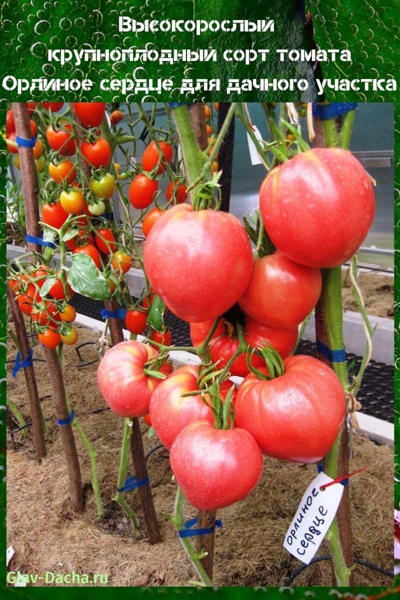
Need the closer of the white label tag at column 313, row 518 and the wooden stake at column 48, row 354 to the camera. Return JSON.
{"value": "white label tag"}
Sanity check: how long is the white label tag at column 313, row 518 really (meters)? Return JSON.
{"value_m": 0.09}
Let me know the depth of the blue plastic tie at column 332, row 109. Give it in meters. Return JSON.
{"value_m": 0.74}
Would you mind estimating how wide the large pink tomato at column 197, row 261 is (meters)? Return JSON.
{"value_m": 0.10}
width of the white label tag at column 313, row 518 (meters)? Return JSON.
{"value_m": 0.04}
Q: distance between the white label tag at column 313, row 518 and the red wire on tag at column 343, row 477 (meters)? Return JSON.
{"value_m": 0.05}
